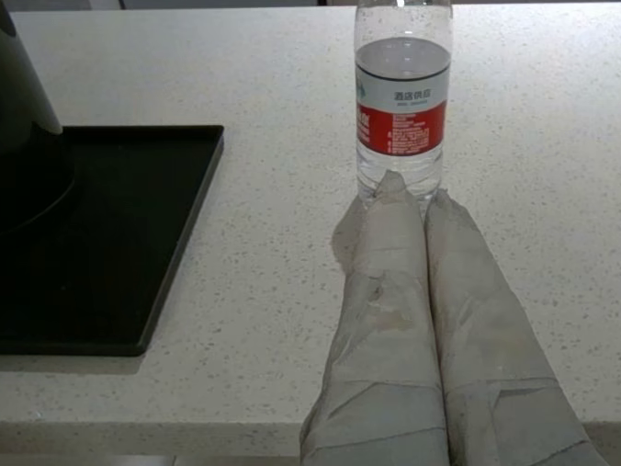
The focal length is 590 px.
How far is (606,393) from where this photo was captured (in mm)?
311

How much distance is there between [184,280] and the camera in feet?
1.35

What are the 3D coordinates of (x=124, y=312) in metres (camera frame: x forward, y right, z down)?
(0.388, -0.116, 0.051)

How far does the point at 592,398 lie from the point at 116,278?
310 millimetres

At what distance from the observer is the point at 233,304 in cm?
39.0

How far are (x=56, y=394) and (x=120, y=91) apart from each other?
362 mm

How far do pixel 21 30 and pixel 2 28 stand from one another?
403 mm

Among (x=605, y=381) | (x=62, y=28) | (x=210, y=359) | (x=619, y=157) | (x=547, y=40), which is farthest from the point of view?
(x=62, y=28)

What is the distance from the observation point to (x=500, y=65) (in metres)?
0.60

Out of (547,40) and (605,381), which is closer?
(605,381)

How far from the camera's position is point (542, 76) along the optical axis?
1.889 ft

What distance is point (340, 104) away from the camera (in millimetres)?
569

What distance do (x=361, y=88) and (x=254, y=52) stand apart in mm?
315

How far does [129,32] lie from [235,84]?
0.20 metres

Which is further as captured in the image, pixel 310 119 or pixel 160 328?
pixel 310 119

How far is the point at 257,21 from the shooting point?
28.87 inches

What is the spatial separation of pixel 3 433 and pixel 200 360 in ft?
0.38

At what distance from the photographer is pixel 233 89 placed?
610 millimetres

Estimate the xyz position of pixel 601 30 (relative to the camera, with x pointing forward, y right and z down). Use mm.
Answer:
(644, 332, -230)

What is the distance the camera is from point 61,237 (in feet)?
1.47

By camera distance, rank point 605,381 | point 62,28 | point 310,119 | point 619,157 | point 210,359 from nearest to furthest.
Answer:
point 605,381 < point 210,359 < point 619,157 < point 310,119 < point 62,28

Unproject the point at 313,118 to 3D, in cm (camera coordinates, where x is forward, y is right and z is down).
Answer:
(55.5, 0.6, -10.6)

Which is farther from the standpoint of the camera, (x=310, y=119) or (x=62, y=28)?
(x=62, y=28)
